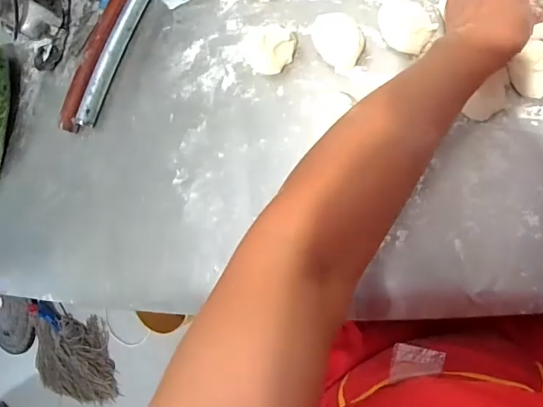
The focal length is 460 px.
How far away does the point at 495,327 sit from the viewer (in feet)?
1.556

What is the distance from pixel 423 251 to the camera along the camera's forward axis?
40.4cm

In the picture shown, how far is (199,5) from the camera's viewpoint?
507mm

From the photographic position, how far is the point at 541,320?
1.470ft

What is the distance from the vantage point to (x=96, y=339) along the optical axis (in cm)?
147.9

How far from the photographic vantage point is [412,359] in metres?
0.377

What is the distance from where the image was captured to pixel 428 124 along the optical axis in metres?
0.284

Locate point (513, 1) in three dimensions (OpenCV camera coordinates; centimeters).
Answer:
(17.7, -16.3, 29.5)

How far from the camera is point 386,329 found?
506 mm

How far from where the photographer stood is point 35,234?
1.878 feet
